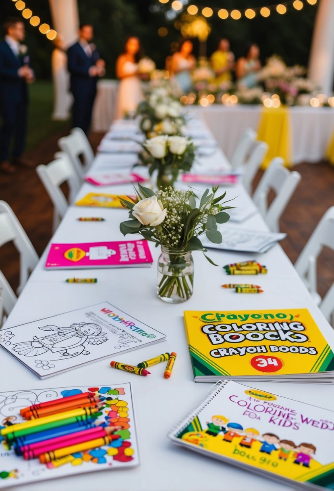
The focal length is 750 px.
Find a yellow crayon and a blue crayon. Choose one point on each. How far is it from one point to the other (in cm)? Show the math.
Yellow crayon: pixel (74, 449), depth: about 123.0 cm
Blue crayon: pixel (51, 434), depth: about 124.4 cm
Offset across the image: about 4.5 cm
Depth offset = 124.4 - 123.0 = 1.4 cm
Total distance = sqrt(offset across the image^2 + depth offset^2) = sqrt(4.5^2 + 1.4^2) = 4.7 cm
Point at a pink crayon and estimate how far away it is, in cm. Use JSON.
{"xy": [68, 441], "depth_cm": 123.9}
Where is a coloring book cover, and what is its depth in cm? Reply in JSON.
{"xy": [99, 254], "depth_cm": 199.2}
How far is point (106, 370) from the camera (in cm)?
146.2
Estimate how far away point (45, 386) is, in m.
1.402
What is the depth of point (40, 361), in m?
1.468
